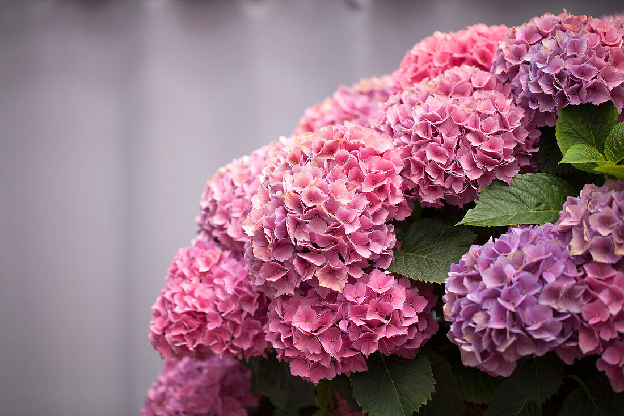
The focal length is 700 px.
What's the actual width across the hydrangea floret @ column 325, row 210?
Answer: 14.1 centimeters
